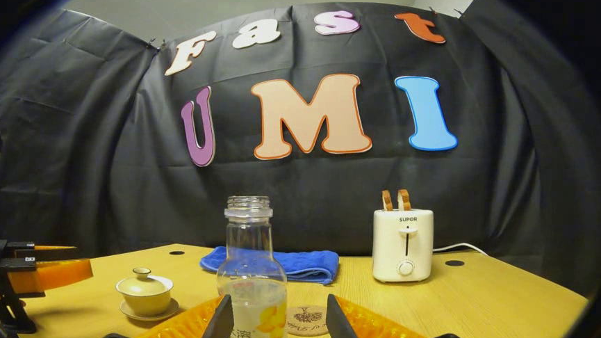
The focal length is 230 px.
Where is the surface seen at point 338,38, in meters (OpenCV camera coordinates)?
(0.141, -0.534, 0.665)

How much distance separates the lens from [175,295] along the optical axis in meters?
0.280

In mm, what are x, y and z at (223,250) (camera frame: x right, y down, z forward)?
(-209, 247, 543)

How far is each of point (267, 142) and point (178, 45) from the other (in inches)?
35.63

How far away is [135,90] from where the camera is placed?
86.0 centimetres

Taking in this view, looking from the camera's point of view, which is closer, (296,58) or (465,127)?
(465,127)

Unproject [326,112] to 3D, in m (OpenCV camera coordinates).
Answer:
(0.076, -0.185, 0.622)

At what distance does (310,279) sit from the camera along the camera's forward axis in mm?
381

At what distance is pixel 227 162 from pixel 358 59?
568 mm

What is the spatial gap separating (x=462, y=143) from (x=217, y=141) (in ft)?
2.488

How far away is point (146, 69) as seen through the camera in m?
0.907

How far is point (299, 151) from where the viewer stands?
627 millimetres

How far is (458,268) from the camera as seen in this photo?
36.6 centimetres

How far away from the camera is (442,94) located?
548 mm

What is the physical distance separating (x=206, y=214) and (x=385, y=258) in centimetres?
58.5

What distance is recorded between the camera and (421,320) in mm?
195

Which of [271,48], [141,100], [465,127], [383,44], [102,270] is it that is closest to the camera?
[102,270]

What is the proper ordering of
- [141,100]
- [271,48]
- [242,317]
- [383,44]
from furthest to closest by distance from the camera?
[141,100]
[271,48]
[383,44]
[242,317]

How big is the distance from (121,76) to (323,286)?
135.5 cm

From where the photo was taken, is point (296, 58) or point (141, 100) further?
point (141, 100)

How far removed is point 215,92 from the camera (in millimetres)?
744

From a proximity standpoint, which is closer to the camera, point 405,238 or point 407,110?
point 405,238

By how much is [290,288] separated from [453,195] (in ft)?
1.638
